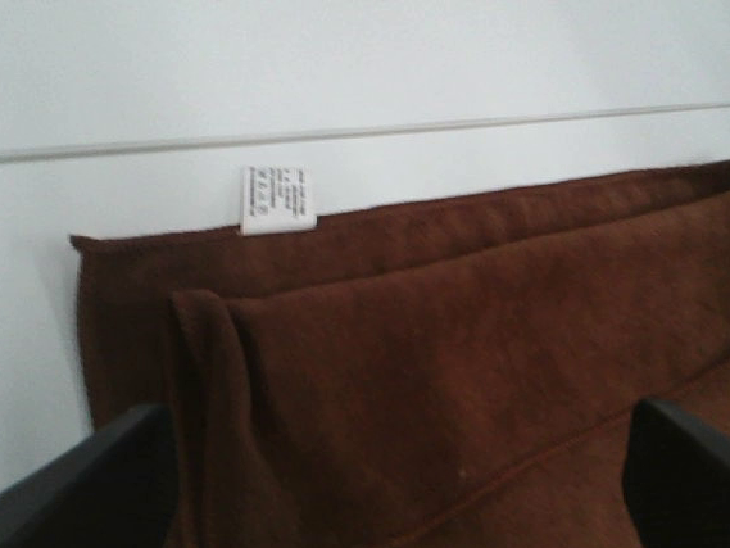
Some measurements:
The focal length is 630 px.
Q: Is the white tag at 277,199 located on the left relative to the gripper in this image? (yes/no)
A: yes
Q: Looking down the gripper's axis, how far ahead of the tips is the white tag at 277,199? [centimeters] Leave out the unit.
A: 13.6
